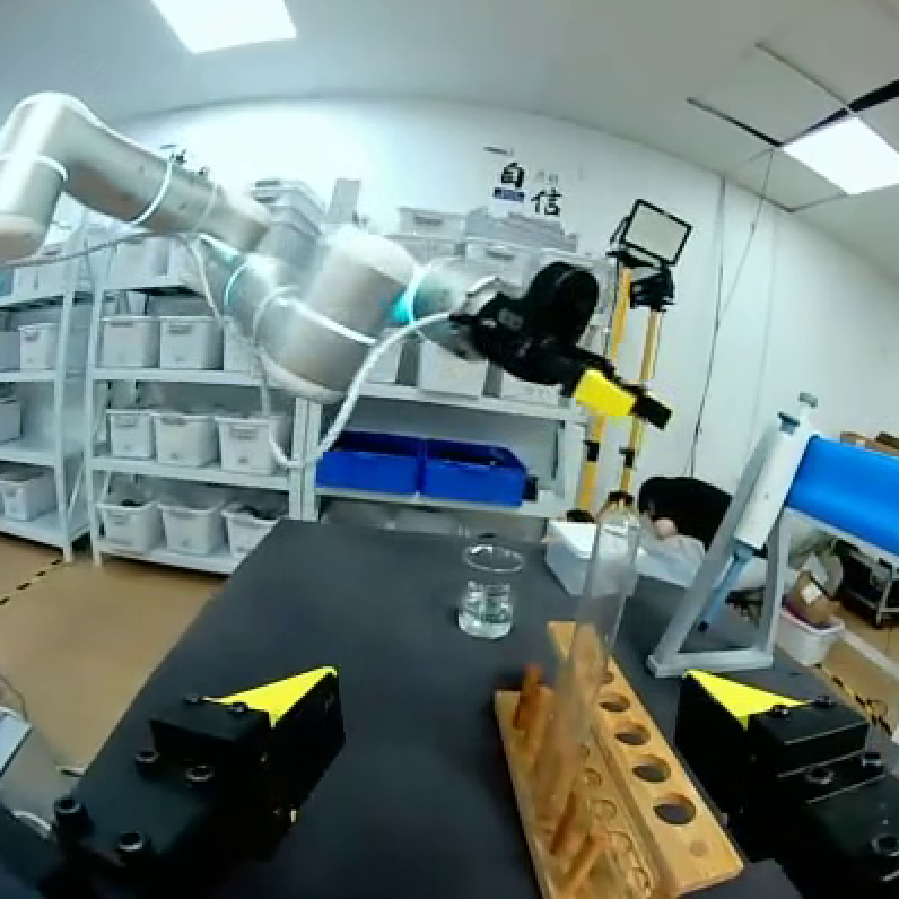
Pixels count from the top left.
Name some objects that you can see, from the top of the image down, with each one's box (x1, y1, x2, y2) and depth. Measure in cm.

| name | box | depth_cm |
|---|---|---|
| white storage bin | [158, 316, 224, 370] | 160.5 |
| white storage bin | [99, 316, 160, 370] | 151.2 |
| white storage bin | [418, 346, 488, 398] | 174.6 |
| white storage bin | [106, 409, 156, 459] | 166.9 |
| white storage bin | [154, 411, 219, 465] | 166.5 |
| white storage bin | [215, 413, 291, 474] | 171.8 |
| blue plastic bin | [316, 431, 425, 495] | 181.1 |
| blue plastic bin | [422, 440, 526, 506] | 187.8 |
| white storage bin | [97, 492, 163, 553] | 166.0 |
| white storage bin | [160, 501, 226, 556] | 178.6 |
| white storage bin | [224, 504, 282, 560] | 184.9 |
| glass beaker | [459, 542, 524, 639] | 48.3 |
| white storage bin | [777, 608, 845, 666] | 189.6 |

